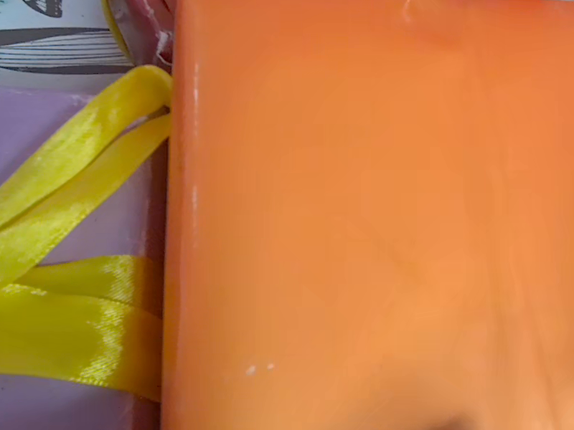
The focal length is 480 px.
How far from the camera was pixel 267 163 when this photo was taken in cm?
10.7

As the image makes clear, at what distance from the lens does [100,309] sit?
0.406 ft

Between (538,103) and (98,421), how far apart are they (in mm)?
132

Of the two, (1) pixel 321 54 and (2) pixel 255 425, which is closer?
(2) pixel 255 425

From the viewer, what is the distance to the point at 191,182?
10.5cm

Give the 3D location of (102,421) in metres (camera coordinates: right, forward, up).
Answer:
(-0.043, 0.118, -0.045)

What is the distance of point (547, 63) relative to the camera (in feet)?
0.415

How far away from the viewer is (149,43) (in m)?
0.170

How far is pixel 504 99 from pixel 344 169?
0.160ft

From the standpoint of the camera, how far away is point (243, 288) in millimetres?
98

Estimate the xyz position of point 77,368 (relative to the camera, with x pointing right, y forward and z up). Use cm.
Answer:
(-4.9, 12.0, -3.4)

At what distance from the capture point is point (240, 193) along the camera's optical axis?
0.105 meters

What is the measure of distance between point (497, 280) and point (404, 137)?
0.037m

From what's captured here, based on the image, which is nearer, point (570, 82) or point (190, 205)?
point (190, 205)

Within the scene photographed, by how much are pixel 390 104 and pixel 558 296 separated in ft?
0.185

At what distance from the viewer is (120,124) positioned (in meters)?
0.138

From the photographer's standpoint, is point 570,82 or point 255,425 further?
point 570,82

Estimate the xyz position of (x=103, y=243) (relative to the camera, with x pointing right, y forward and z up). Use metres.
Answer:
(-0.047, 0.131, -0.007)

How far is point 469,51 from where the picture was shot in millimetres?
124

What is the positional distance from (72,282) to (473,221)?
9.8 cm
